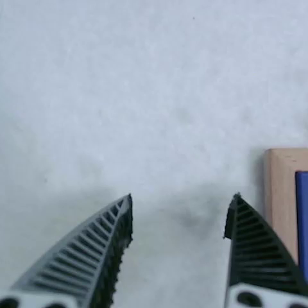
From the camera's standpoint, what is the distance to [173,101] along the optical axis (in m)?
0.143

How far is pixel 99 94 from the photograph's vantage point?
5.82 inches

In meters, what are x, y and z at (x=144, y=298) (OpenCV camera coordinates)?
(-0.005, 0.067, 0.135)

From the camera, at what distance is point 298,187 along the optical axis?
128 mm

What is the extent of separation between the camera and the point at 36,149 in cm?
14.8

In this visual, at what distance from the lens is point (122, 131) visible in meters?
0.144

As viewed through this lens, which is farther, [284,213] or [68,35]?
[68,35]

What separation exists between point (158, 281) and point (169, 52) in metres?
0.111

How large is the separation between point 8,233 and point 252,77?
0.469 ft

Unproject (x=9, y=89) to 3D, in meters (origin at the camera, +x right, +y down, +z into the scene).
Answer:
(-0.077, -0.034, 0.154)

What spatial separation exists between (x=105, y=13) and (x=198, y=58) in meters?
0.055

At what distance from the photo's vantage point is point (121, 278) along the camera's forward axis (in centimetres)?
13.7

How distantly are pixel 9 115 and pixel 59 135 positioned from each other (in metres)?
0.030

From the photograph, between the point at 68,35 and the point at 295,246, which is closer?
the point at 295,246

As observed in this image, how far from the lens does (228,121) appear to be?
0.139 metres

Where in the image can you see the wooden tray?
[278, 193]

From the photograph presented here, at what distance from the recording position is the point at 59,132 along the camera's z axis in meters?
0.148
